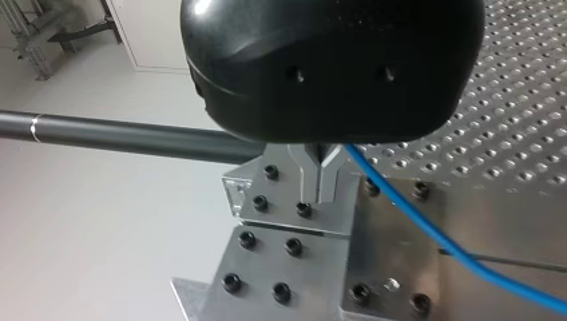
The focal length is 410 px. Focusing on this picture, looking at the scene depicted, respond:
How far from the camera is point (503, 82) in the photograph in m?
0.348

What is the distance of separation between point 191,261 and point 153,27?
97.2 centimetres

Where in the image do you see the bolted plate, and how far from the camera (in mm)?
(294, 268), 239 mm

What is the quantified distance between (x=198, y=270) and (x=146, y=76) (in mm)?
968

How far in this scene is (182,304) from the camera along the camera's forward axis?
0.244 meters

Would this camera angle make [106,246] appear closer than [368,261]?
No

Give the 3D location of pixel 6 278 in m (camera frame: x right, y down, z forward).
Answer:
(-0.786, 0.295, 1.131)

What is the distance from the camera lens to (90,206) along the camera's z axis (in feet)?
4.222

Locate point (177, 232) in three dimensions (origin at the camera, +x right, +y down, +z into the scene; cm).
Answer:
(-32.6, 17.3, 119.6)

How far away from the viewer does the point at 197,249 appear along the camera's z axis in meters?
1.150

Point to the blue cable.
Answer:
(429,232)

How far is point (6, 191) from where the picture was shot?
4.476ft

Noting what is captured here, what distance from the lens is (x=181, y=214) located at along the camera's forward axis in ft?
4.059

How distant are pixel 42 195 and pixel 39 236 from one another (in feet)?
0.555

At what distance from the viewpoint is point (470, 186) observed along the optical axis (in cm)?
27.0

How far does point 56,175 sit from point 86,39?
92.1 cm

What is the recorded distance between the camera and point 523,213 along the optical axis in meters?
0.251

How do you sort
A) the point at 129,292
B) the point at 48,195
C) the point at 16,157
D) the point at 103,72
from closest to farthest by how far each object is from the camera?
the point at 129,292, the point at 48,195, the point at 16,157, the point at 103,72

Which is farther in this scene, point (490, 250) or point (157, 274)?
point (157, 274)
